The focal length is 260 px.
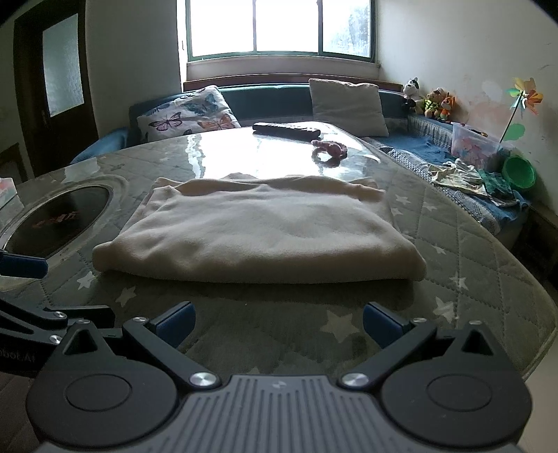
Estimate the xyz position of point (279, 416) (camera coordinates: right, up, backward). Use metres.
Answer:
(0.000, -0.036, -0.045)

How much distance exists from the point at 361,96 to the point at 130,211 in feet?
6.340

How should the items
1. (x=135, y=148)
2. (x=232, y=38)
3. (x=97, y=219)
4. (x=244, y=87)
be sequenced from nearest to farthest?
(x=97, y=219) → (x=135, y=148) → (x=244, y=87) → (x=232, y=38)

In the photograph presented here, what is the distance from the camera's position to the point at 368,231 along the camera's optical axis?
19.4cm

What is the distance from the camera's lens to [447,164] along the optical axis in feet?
4.149

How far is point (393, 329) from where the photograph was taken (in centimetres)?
9.5

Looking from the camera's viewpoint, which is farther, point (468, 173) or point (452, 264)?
point (468, 173)

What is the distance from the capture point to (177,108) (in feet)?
4.658

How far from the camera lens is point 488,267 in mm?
196

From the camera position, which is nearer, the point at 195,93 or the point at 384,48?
the point at 195,93

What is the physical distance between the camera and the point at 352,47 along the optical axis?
221.5 centimetres

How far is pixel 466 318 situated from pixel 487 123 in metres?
1.934

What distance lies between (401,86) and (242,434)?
284.1 cm

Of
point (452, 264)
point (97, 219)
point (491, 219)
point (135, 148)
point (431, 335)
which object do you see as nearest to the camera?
point (431, 335)

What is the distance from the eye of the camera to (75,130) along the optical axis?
160.6 centimetres

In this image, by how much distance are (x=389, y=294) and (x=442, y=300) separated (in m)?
0.047

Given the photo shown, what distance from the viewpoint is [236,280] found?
0.608ft

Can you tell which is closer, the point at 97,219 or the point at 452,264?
the point at 452,264

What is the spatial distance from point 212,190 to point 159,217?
7.3 cm

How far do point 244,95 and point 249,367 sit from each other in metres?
1.890

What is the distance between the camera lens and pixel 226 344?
6.00 inches

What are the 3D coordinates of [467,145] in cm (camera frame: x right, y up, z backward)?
(121.5, 61.5, -125.6)

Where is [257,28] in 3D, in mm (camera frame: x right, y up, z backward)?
(-211, 2148, -1966)
